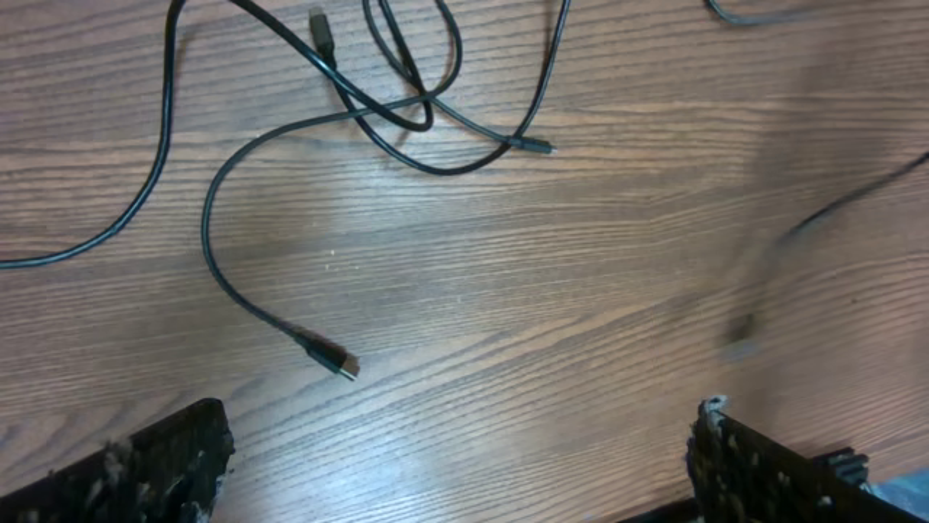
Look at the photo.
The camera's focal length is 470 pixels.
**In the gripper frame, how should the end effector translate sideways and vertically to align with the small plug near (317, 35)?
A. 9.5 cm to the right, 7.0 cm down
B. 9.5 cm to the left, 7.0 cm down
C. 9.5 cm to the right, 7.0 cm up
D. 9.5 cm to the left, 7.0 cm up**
D.

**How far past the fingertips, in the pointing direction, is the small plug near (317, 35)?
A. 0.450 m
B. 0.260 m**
B.

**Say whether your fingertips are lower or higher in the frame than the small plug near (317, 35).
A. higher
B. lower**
B.

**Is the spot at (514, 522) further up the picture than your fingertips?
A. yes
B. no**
B.

